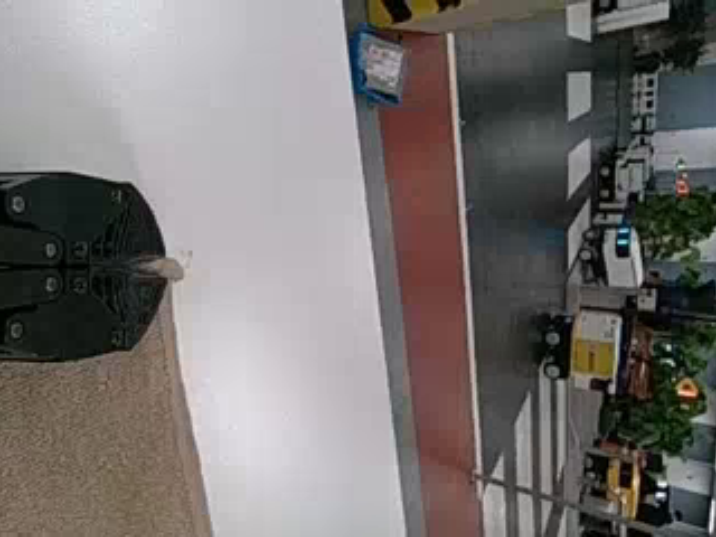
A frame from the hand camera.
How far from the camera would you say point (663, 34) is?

Around 1238.8 cm.

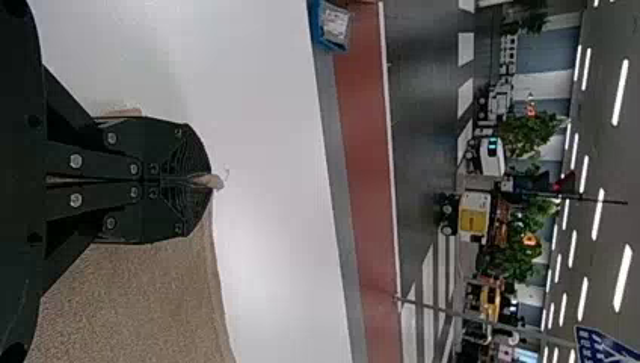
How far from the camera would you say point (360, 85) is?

Around 244.9 cm.

